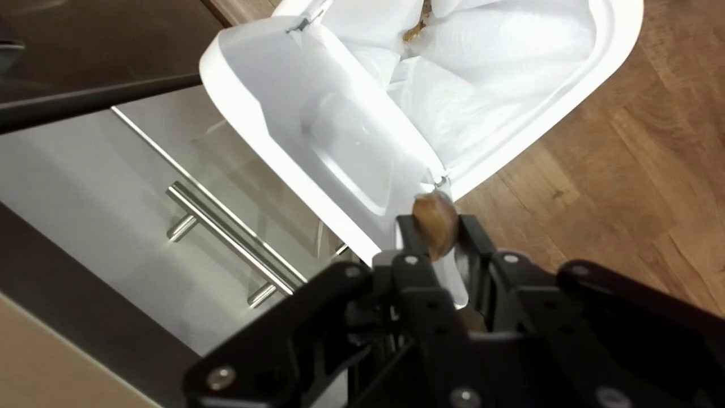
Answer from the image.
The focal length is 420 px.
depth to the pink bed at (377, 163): Pink bed not found.
the folded white liner at (500, 59) z-depth: 65.6 centimeters.
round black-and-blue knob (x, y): Not visible.
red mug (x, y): Not visible.
extra camera distance pixel (544, 160) compared to pixel (234, 226): 75.2 centimeters.
